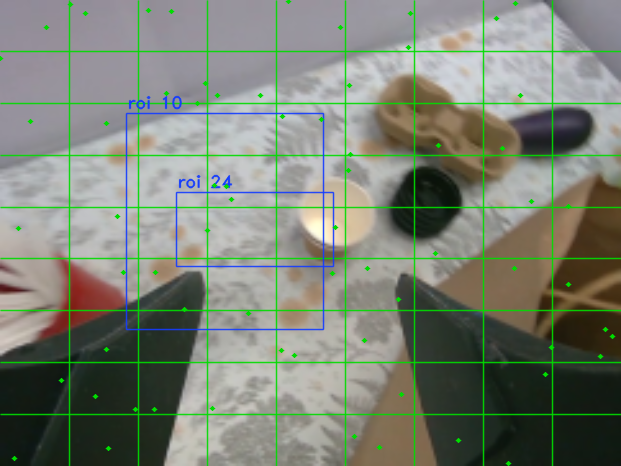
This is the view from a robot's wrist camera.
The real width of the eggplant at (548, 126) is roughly 7 cm.
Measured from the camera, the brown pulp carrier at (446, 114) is 57 cm away.
